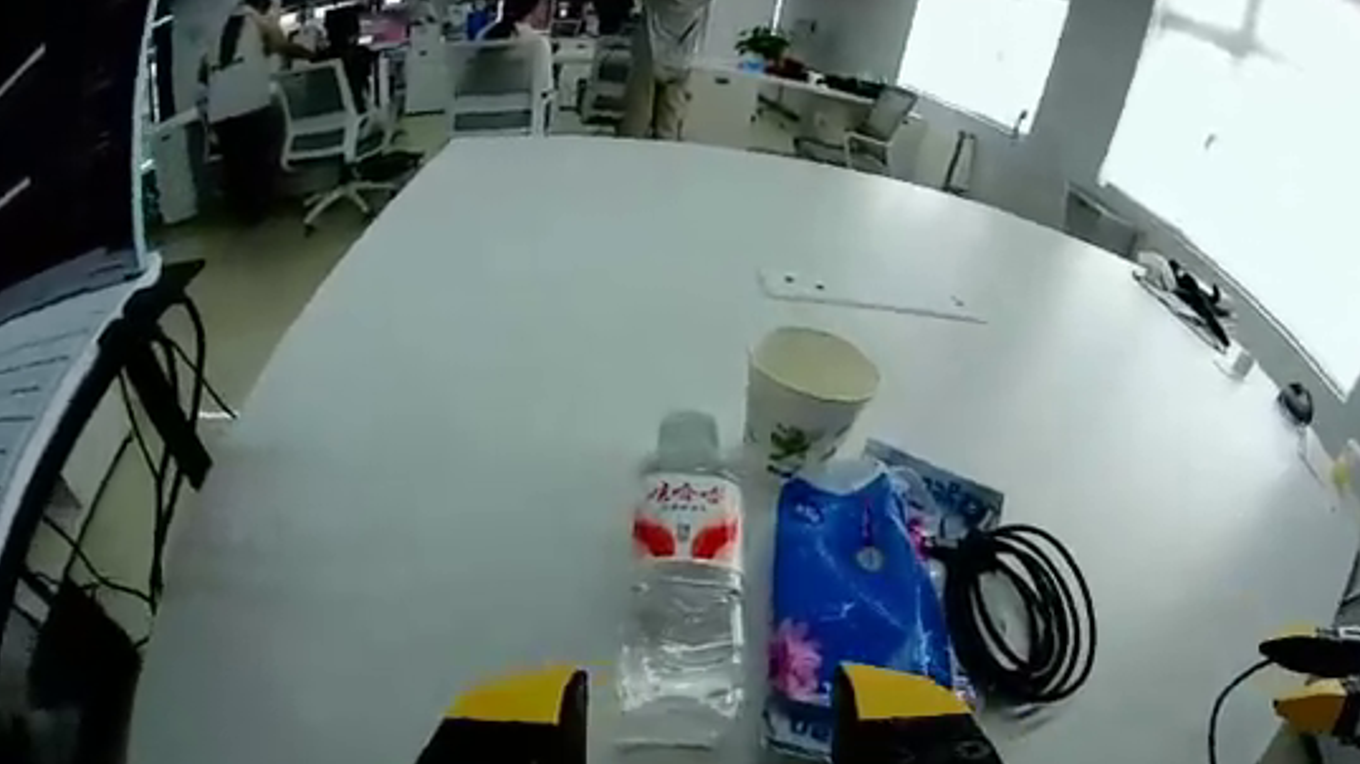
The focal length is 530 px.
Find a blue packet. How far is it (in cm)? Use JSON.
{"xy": [853, 593], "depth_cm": 23.6}
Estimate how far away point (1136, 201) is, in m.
1.861
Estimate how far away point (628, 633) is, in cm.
21.7
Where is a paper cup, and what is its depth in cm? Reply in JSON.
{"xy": [784, 398], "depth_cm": 26.9}
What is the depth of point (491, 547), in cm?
25.9
